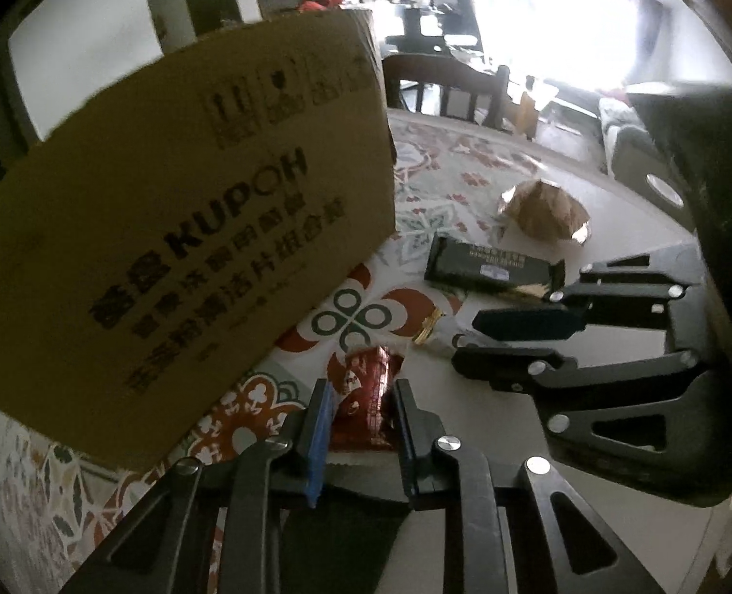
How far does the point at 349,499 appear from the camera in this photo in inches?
4.04

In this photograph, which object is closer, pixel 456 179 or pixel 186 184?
pixel 186 184

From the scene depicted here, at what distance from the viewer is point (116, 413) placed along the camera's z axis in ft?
0.287

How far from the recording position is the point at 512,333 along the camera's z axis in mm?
135

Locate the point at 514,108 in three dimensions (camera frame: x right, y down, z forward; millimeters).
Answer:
(898, -1152, 1369)

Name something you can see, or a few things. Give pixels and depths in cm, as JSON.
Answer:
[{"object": "dark green packet", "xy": [336, 545], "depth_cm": 9.1}, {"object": "red snack packet", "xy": [370, 400], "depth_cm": 11.6}]

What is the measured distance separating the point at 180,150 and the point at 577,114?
4175mm

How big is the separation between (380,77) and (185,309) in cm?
13.7

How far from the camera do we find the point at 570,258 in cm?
18.3

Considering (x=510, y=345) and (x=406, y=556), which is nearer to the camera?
(x=406, y=556)

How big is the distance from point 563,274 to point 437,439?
144mm

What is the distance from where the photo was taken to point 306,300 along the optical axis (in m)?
0.163

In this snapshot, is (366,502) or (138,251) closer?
(138,251)

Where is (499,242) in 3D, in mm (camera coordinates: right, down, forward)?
(97, -41, 198)

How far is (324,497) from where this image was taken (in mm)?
104

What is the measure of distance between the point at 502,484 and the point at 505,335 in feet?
0.301

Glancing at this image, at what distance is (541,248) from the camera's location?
0.191 metres

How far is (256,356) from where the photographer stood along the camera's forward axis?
152mm
